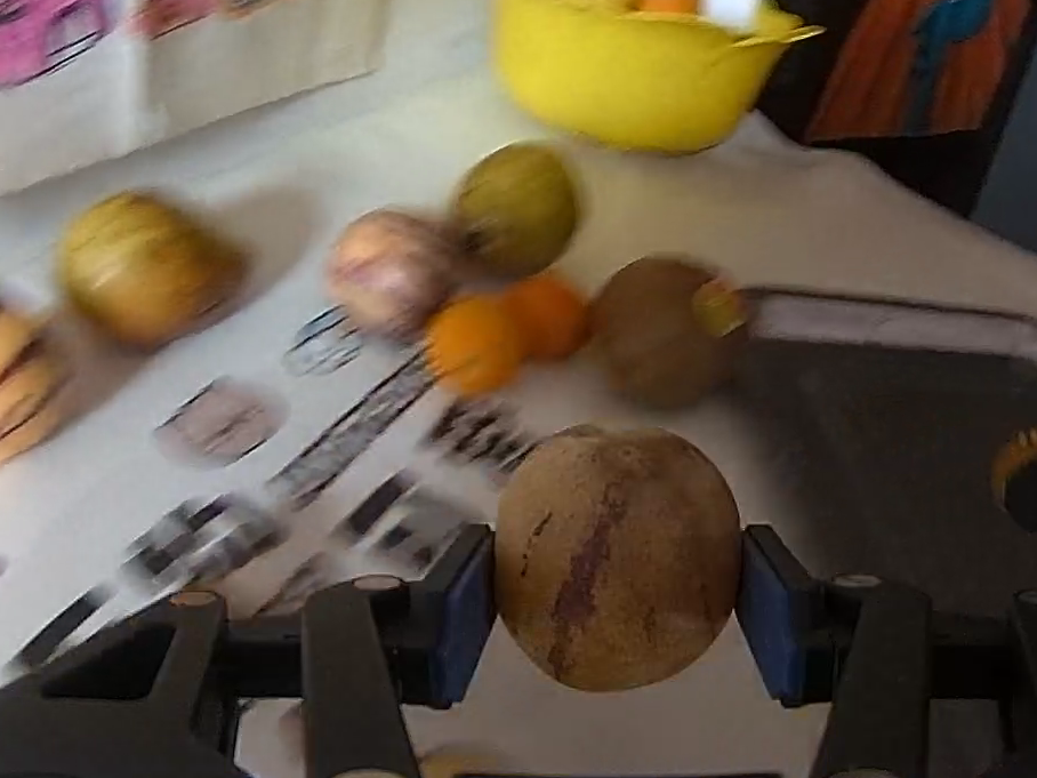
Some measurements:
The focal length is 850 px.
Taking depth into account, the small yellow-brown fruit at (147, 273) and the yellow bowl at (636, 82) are 30 cm apart.
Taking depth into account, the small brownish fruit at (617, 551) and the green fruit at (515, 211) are 23 cm apart.
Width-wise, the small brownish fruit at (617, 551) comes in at 4 cm.
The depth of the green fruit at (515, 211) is 33 cm.
